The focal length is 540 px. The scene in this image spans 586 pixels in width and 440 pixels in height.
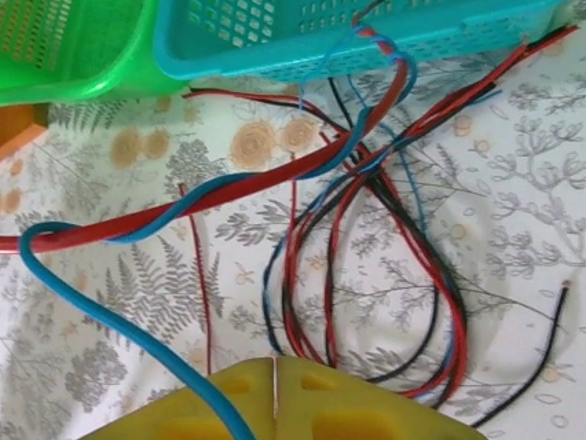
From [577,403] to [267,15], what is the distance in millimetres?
326

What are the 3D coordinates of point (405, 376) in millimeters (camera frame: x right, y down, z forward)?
(66, 92, 330)

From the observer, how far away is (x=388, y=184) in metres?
0.352

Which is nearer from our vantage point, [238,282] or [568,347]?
[568,347]

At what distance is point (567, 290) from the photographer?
0.294m

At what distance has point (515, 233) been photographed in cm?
31.4

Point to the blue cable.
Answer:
(142, 340)

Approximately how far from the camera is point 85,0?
0.571 m

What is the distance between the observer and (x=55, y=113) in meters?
0.567

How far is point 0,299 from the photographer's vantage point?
21.67 inches

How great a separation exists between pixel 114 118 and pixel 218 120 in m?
0.132

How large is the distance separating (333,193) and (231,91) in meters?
0.135

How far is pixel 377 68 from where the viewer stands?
14.45 inches

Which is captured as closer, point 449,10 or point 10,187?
point 449,10

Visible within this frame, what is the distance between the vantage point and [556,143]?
0.311 meters

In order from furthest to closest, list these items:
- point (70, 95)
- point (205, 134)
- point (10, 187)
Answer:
point (10, 187) > point (205, 134) > point (70, 95)

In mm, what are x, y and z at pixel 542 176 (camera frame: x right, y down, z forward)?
(142, -25, 311)

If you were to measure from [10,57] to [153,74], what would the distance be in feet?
0.708
